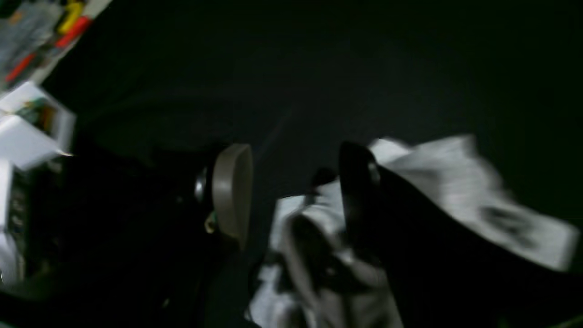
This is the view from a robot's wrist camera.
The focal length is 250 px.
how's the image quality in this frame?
It's dark and fairly blurry, with deep shadows over much of the frame.
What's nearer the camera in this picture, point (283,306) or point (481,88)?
point (283,306)
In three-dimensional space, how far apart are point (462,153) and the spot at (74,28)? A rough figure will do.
approximately 60 cm
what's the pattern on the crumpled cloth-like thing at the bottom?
It's a mix of pale grey or white areas with dark patches and stripes.
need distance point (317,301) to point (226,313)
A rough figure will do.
approximately 8 cm
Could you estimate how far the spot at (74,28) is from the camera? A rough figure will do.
approximately 41 cm
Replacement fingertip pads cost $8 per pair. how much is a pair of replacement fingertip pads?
$8 per pair
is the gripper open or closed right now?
It's open, with a clear gap between the two fingers.
